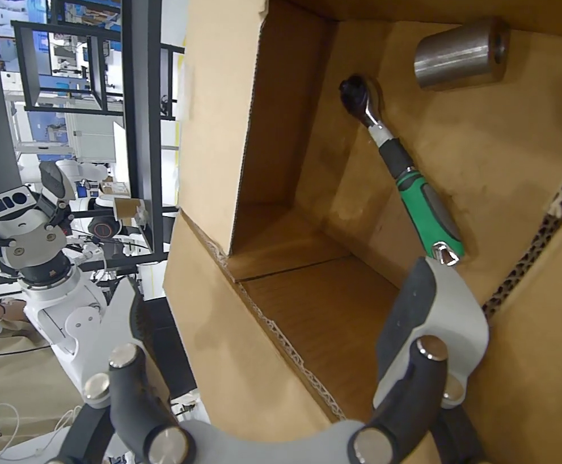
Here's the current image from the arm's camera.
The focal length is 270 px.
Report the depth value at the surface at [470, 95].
20.4 cm

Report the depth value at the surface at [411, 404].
6.0 cm

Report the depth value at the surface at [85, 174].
148.6 cm

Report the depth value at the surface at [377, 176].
28.3 cm

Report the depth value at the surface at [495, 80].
18.3 cm

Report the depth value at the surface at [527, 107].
17.6 cm

